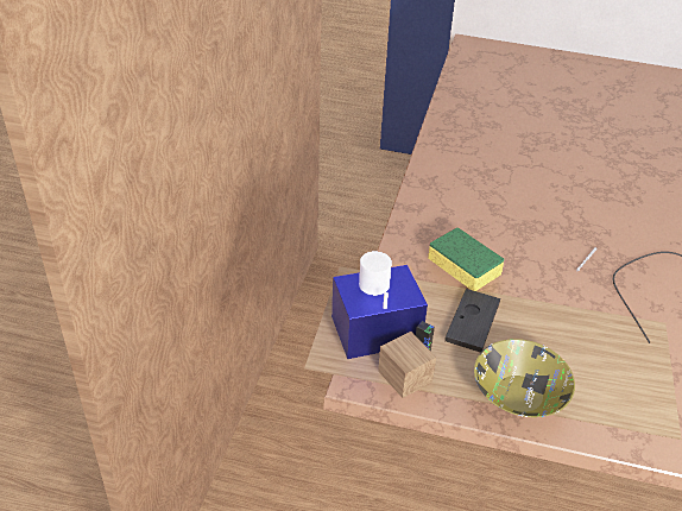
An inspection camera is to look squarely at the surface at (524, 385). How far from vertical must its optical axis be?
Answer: 0°.
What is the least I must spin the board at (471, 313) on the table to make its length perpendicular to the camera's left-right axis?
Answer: 21°.
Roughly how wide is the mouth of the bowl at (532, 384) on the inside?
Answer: 12.7 centimetres.
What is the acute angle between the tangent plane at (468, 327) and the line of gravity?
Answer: 90°.
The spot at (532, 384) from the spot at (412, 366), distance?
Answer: 17.3 centimetres.
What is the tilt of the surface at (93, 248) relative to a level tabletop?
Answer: 90°.
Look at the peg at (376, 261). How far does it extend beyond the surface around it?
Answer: 4.2 centimetres.
